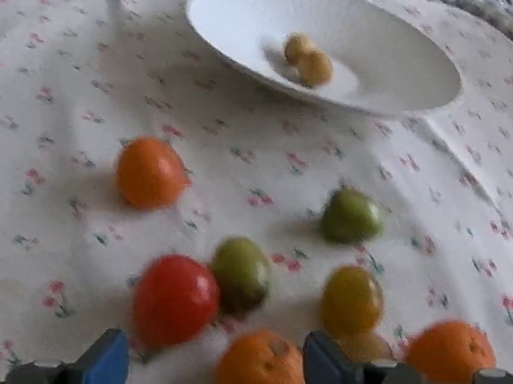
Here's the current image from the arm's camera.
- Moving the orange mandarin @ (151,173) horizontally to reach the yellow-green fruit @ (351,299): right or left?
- right
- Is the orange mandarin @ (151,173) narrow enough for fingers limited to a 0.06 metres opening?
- yes
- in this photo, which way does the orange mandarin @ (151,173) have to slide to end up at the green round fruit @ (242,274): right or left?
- right
